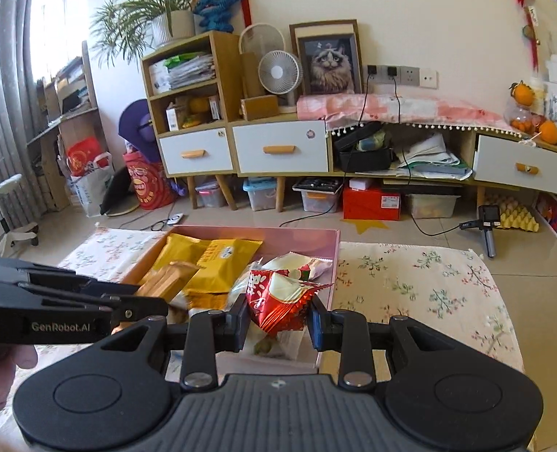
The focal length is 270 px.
For the crinkly red packet @ (x=280, y=299) and pixel (x=109, y=349), whose distance to the camera is larger?
Answer: crinkly red packet @ (x=280, y=299)
For pixel (x=316, y=325) and pixel (x=462, y=416), whose distance to the camera is larger?
Answer: pixel (x=316, y=325)
For pixel (x=149, y=113) and pixel (x=507, y=286), whose distance to the camera is larger?
Answer: pixel (x=149, y=113)
For pixel (x=101, y=93) and pixel (x=140, y=116), whose distance to the camera is larger?
Answer: pixel (x=101, y=93)
Determine the distance from the crinkly red packet @ (x=280, y=299) to pixel (x=507, y=286). [inches]
Answer: 34.5
distance from pixel (x=140, y=116) to pixel (x=149, y=113)? [inches]
Answer: 2.0
Judging from the image, how far is pixel (x=109, y=349) from pixel (x=101, y=93)? [inches]
Answer: 77.7
What's the as-the-crow-flies distance from pixel (x=462, y=416) to pixel (x=316, y=325)? [inches]
Answer: 2.7
